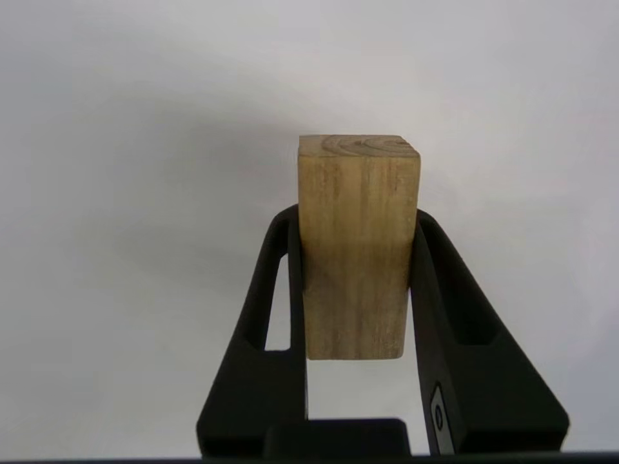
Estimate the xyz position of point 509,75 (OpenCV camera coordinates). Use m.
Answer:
(0.089, -0.070, 0.182)

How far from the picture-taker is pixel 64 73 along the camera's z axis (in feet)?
0.530

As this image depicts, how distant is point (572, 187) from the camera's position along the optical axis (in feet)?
0.669

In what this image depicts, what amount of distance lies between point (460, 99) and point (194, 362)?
0.179 m

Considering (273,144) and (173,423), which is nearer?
(273,144)

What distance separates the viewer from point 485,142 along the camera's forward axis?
0.191m

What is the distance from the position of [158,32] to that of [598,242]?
0.235 metres

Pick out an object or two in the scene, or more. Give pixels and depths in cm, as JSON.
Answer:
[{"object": "arched block", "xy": [358, 245], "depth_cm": 10.7}]

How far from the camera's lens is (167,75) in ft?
0.545

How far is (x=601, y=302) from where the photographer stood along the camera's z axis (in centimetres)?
23.0

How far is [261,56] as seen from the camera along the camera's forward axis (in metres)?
0.168

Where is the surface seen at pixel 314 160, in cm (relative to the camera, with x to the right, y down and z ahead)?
(0.1, -1.7, 9.8)

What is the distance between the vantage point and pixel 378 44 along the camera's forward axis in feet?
0.562

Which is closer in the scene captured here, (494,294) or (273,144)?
(273,144)

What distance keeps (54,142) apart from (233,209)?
2.94 inches

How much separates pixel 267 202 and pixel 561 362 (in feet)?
0.659

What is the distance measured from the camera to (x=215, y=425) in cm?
6.3

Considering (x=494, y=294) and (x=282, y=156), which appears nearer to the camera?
(x=282, y=156)
